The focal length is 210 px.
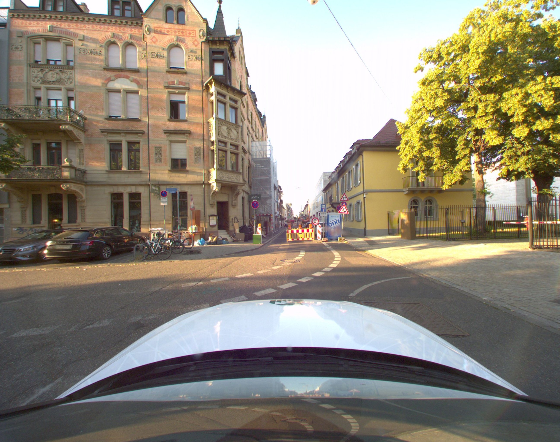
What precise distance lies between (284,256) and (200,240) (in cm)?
827

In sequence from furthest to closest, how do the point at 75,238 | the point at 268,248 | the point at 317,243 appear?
the point at 317,243, the point at 268,248, the point at 75,238

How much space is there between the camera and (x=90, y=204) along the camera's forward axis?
14.9m

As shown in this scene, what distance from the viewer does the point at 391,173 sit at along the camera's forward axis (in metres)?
18.9

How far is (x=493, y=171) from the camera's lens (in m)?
15.9

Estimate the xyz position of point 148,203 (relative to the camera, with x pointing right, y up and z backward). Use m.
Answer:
(-9.92, 1.19, -15.37)

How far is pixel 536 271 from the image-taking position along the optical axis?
5.56 metres

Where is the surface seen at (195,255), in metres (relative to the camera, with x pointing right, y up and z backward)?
(-4.35, -1.72, -10.34)

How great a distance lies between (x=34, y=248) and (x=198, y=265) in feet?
25.2

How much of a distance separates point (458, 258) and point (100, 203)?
21.1 m

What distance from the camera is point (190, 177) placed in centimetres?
1559

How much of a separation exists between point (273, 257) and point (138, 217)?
13.4m

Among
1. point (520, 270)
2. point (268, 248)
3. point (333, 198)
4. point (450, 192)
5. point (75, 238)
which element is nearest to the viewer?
point (520, 270)

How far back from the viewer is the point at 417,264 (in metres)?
7.37

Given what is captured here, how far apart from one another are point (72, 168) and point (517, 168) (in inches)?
1173

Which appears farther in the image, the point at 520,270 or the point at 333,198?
the point at 333,198

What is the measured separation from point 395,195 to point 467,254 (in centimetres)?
1138

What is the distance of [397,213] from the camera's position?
62.1 ft

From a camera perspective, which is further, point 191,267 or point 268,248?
point 268,248

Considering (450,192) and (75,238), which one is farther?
(450,192)

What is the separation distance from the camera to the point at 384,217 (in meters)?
18.8

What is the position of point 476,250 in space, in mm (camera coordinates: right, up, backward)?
(8330, -1323, -9051)

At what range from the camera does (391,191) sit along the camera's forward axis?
18.9 meters
